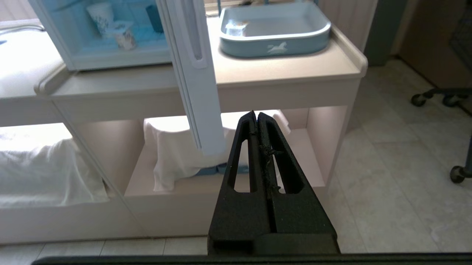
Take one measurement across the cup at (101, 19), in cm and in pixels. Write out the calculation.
Real size ≈ 6.2 cm
Edges: (95, 23), (112, 13)
Size in pixels = √((112 − 95)² + (23 − 13)²) = 20 px
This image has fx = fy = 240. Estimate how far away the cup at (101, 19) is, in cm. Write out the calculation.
Distance from the camera = focal length × real size / size in pixels = 240 × 6.2 / 20 = 74.4 cm
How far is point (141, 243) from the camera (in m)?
1.214
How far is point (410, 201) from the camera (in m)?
1.286
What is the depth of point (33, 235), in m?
1.185
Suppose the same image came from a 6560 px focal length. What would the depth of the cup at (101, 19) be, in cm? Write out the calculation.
Distance from the camera = focal length × real size / size in pixels = 6560 × 6.2 / 20 = 2033.6 cm
